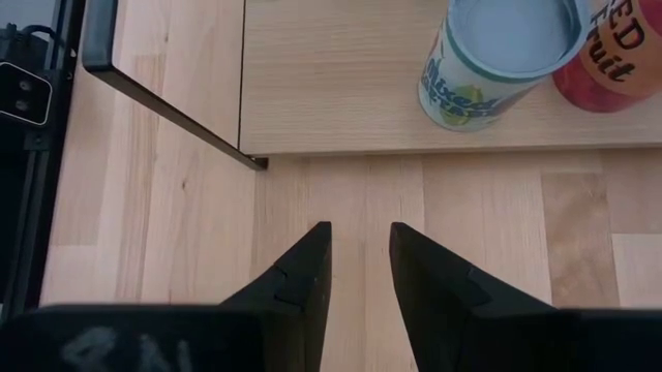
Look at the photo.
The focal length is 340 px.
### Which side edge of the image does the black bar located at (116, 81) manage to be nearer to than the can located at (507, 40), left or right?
Left.

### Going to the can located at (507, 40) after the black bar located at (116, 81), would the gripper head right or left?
Right.

